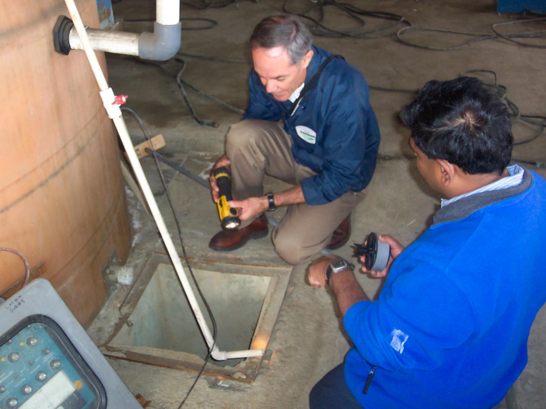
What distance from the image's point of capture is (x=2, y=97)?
113cm

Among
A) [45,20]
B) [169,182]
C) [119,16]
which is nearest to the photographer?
[45,20]

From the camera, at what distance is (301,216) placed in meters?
2.08

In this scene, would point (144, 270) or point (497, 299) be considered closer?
point (497, 299)

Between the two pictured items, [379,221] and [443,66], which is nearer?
[379,221]

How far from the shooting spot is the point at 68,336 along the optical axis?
107cm

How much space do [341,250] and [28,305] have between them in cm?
146

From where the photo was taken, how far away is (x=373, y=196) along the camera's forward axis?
248 centimetres

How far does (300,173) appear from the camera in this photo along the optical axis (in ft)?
7.07

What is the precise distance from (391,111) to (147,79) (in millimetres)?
1910

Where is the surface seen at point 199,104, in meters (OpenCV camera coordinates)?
(-0.52, -0.71, 3.33)

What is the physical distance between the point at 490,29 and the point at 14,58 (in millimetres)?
4555

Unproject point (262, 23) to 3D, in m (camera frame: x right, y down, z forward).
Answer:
(-0.04, -0.63, 1.65)

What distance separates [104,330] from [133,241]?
0.52 meters

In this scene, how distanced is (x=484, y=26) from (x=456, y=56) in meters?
0.96

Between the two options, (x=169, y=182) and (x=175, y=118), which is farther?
(x=175, y=118)

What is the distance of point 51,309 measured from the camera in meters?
1.05

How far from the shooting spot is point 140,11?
517cm

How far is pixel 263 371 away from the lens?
1.66 metres

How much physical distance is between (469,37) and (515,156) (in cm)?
218

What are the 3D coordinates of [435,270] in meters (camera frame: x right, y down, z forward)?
(0.32, 0.13, 0.93)

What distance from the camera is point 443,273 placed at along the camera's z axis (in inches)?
36.4

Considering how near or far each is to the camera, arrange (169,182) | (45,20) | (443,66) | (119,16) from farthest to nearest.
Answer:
(119,16), (443,66), (169,182), (45,20)
